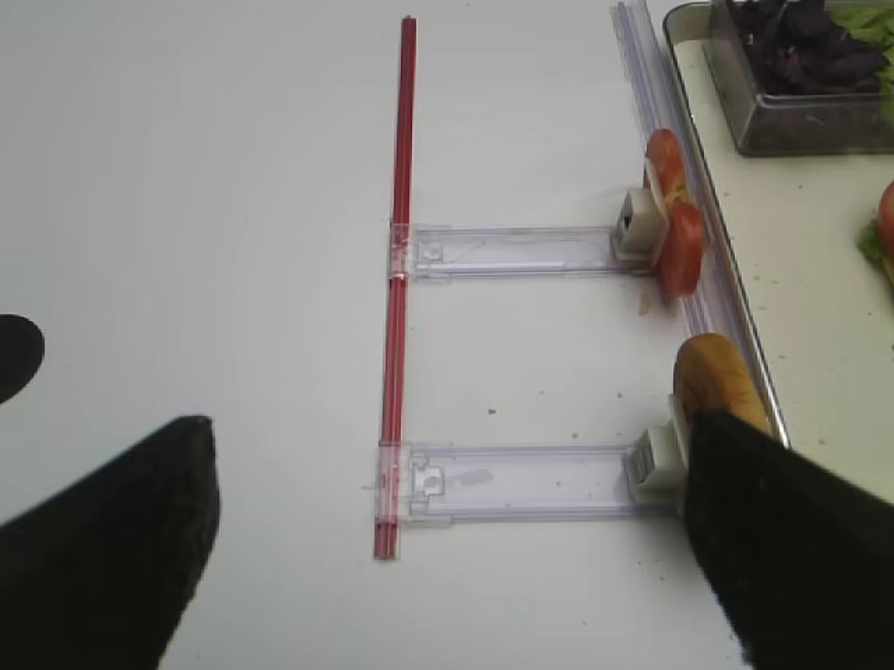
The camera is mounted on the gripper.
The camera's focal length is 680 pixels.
Q: Which side would I find the tomato slice @ 678,268 on relative to my fingers, left or right?
A: Right.
Q: Ignoring left-right and up-down, how far ahead of the fingers along the gripper's axis is the tomato slice @ 678,268?
A: Approx. 22.2 cm.
